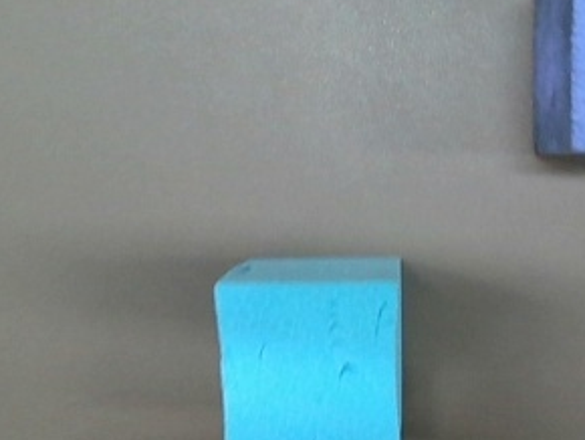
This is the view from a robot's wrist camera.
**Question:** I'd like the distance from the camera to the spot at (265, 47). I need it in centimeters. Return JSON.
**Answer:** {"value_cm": 30.1}

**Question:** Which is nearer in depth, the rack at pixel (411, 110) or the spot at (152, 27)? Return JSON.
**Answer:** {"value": null}

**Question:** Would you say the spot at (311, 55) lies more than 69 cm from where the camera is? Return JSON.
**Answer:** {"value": false}

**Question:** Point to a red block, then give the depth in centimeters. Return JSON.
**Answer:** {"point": null, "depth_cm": null}

